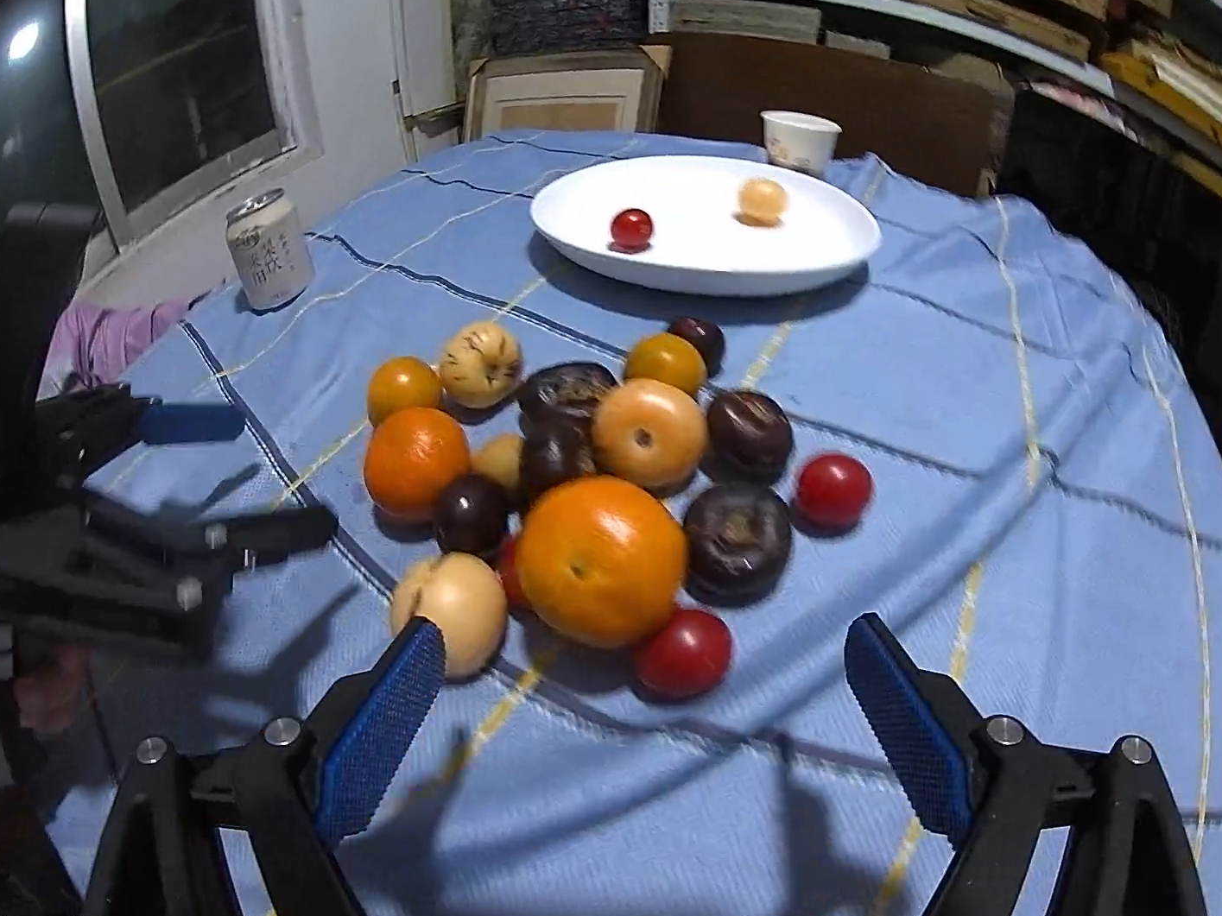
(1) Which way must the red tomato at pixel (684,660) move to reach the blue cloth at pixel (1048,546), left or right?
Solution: right
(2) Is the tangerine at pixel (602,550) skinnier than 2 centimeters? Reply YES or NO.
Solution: NO
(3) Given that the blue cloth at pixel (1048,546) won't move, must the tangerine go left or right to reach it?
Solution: right
